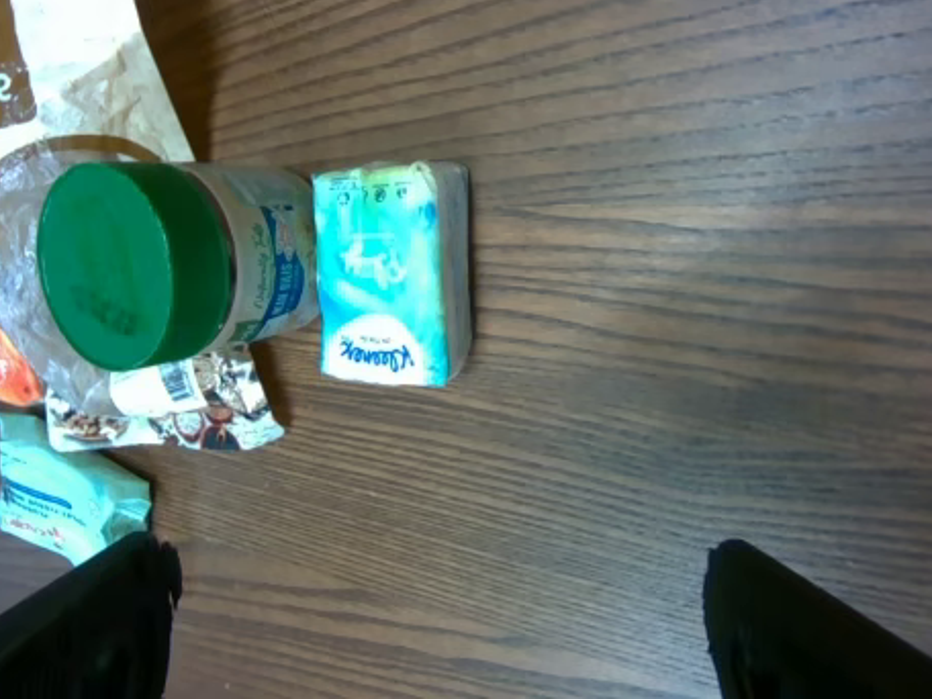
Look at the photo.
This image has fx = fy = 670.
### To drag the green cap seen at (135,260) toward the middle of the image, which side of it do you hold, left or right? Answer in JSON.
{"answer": "right"}

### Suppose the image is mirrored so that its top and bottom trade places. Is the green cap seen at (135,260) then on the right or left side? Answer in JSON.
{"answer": "left"}

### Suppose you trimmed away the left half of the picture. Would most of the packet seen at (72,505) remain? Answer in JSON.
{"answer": "no"}

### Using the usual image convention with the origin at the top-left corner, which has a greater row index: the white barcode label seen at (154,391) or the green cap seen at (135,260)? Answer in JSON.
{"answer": "the white barcode label"}

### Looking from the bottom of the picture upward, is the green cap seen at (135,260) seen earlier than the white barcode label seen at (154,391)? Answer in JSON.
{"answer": "no"}

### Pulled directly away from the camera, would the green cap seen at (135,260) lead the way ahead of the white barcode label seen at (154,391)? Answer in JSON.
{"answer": "no"}

